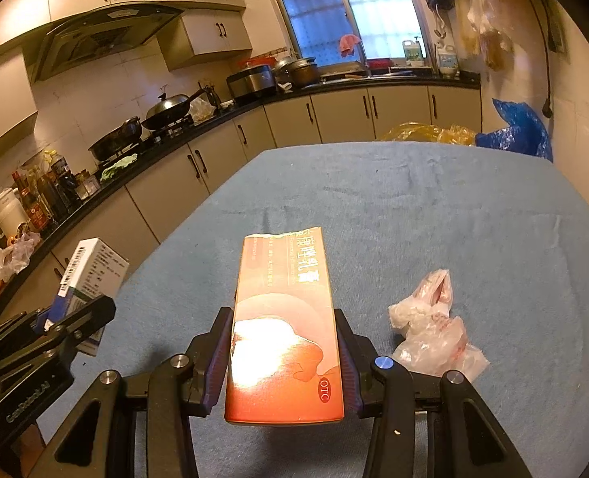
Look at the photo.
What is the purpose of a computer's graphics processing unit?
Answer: It performs many calculations in parallel, chiefly to render images and video.
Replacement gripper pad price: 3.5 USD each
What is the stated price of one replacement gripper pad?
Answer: 3.5 USD
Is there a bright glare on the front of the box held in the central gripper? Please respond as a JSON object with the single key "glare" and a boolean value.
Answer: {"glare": true}
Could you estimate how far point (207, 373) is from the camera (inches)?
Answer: Somewhere near 2.8 inches.
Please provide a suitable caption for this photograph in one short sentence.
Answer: A robotic gripper holds an orange box above a blue-covered table in a kitchen.
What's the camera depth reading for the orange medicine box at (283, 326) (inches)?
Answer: Looks like 4.1 inches.
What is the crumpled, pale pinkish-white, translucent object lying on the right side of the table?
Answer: It is a crumpled plastic bag.
